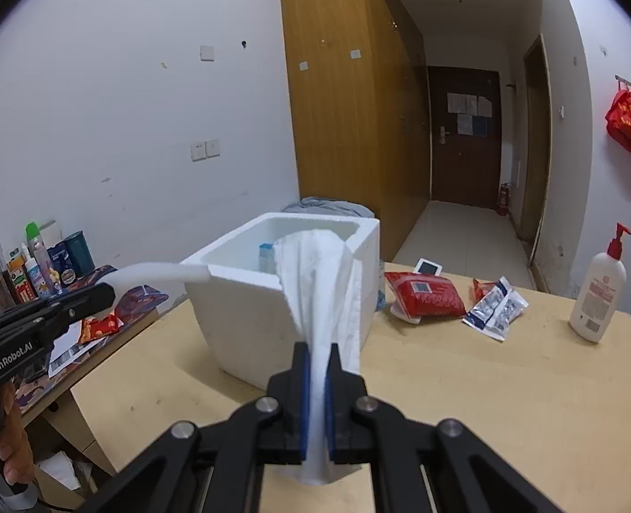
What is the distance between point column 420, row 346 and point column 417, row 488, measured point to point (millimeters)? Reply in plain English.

The vector from point column 420, row 346 to point column 417, row 488 has a length of 339 mm.

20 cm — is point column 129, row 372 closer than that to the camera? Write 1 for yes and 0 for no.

0

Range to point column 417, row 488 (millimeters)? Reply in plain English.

Point column 417, row 488 appears at a camera distance of 41 mm.

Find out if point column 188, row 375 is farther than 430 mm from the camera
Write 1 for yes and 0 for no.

0

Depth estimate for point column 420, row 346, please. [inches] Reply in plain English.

From where the picture was taken, point column 420, row 346 is about 13.7 in away.

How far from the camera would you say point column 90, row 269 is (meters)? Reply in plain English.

Relative to the camera, point column 90, row 269 sits at a depth of 0.730 m.

